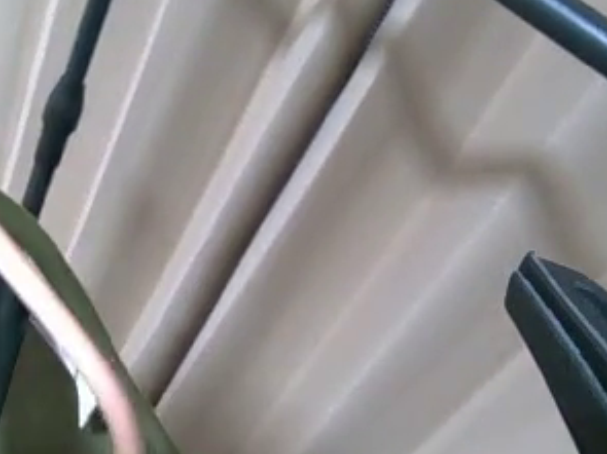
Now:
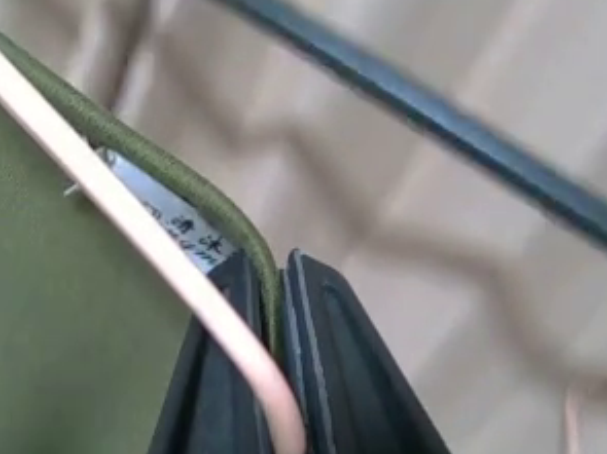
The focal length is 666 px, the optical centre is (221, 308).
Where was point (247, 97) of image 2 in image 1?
[476, 113]
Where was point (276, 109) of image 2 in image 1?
[509, 130]
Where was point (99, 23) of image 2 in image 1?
[315, 15]
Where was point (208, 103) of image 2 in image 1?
[429, 115]
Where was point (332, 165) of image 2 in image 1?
[567, 200]
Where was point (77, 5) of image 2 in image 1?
out of view
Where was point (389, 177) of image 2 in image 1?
out of view
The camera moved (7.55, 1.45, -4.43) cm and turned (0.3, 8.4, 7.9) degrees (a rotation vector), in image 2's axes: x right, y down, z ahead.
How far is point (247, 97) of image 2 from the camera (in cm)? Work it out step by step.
Match in image 1: (476, 113)
Lens distortion: small
With the camera's turn undone = (476, 113) rotated by (-0.3, -8.4, -7.9) degrees = (342, 99)
Parallax in x = 342 − 247 = 95 px
Pixels from centre = 342 − 221 = 121 px
Depth = (focal length × move right − pixels from centre × move ahead) / parallax = (666 × 7.55 − 121 × (-4.43)) / 95 = (5028.3 − (-536.03)) / 95 = 5564.33 / 95 = 58.6 cm
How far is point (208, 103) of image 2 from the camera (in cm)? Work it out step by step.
Match in image 1: (429, 115)
Lens distortion: small
With the camera's turn undone = (429, 115) rotated by (-0.3, -8.4, -7.9) degrees = (299, 105)
Parallax in x = 299 − 208 = 91 px
Pixels from centre = 299 − 221 = 78 px
Depth = (focal length × move right − pixels from centre × move ahead) / parallax = (666 × 7.55 − 78 × (-4.43)) / 91 = (5028.3 − (-345.54)) / 91 = 5373.84 / 91 = 59.1 cm
